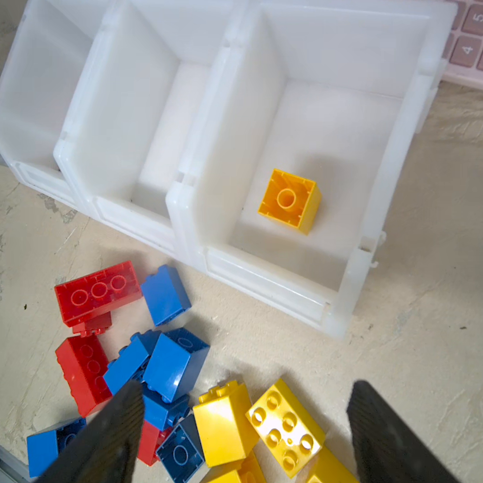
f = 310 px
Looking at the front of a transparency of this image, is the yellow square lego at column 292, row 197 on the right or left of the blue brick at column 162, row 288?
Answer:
Right.
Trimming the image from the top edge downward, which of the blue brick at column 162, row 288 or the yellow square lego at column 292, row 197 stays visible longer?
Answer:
The blue brick.
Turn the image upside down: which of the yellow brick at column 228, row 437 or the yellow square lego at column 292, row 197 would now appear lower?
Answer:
The yellow square lego.
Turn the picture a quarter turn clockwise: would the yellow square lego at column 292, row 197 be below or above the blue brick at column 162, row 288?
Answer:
Below.
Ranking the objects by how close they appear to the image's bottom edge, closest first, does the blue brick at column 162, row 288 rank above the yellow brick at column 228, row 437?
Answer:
No.
